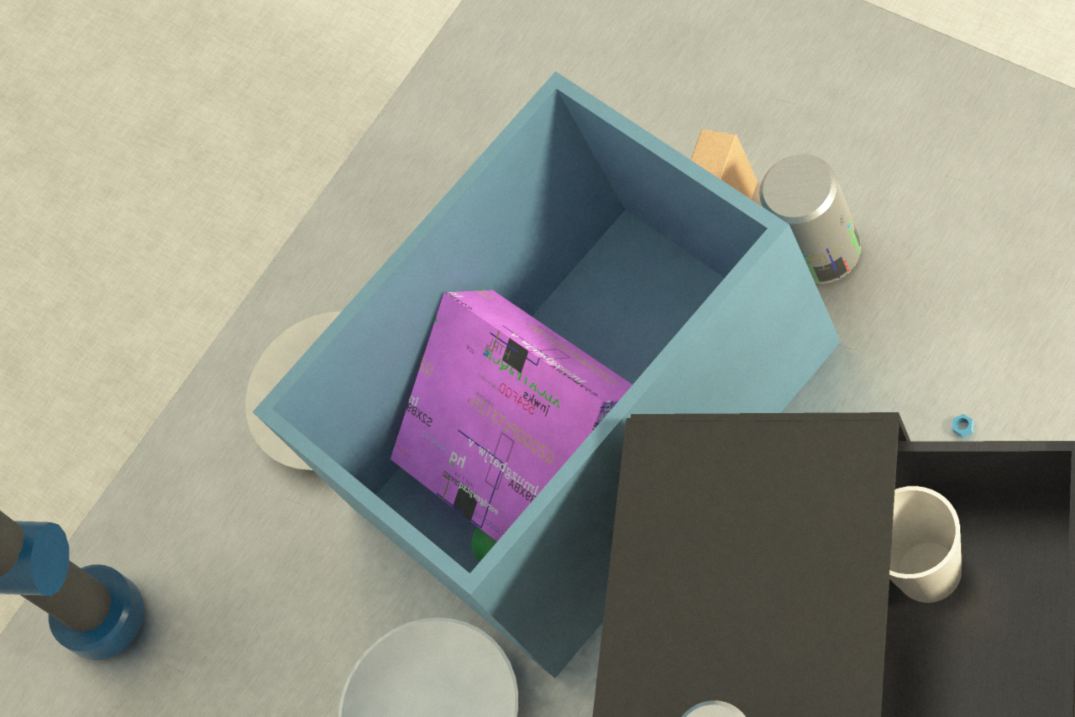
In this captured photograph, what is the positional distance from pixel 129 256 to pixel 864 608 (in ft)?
5.624

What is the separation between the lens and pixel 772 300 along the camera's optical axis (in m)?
1.834

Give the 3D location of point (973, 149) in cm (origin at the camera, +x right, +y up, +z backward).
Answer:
(38.4, 18.4, -201.1)

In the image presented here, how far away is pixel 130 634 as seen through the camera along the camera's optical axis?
2.050 m

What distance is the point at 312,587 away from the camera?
6.657 ft

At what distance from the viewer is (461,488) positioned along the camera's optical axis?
1.942 m

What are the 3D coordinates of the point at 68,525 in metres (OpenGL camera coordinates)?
(-0.608, -0.216, -2.959)

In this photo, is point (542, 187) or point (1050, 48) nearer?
point (542, 187)

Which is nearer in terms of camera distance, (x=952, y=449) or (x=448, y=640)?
(x=952, y=449)

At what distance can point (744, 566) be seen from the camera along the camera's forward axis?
1.661 m

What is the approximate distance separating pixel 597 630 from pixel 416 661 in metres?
0.159

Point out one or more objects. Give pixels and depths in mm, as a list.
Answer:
- cup [925,545]: 1739 mm
- nut [960,420]: 1904 mm

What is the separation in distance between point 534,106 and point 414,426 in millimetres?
298

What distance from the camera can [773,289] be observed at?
182.5cm

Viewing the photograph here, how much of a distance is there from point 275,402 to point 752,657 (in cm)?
46.7

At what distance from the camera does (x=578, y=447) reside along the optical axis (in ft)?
6.063

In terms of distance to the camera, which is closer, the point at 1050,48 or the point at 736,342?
the point at 736,342

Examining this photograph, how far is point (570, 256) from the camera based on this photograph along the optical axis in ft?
6.777
